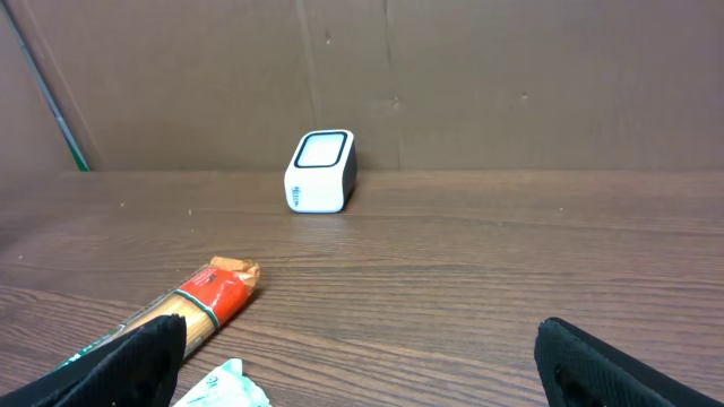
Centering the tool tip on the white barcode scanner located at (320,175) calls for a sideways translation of 5.7 centimeters to the left.
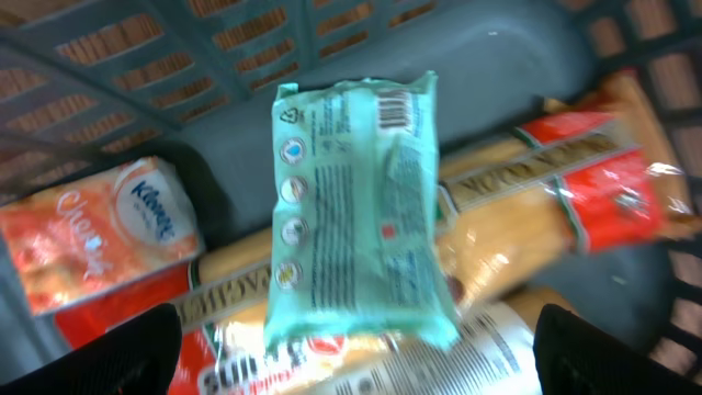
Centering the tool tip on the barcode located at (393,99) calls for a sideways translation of 1.9 centimeters to the right.
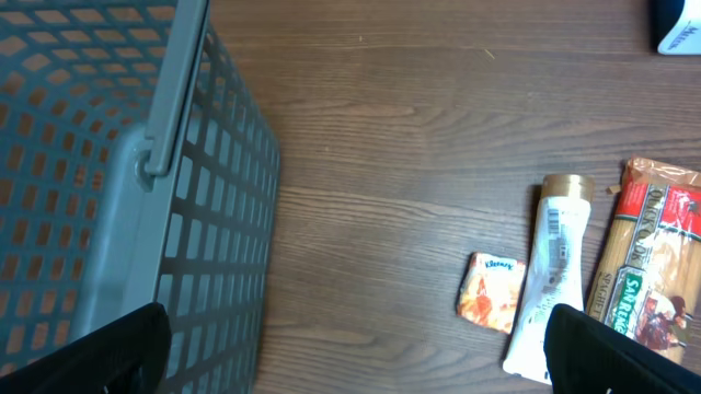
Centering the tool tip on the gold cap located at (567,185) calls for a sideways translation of 22.1 centimeters to the right.
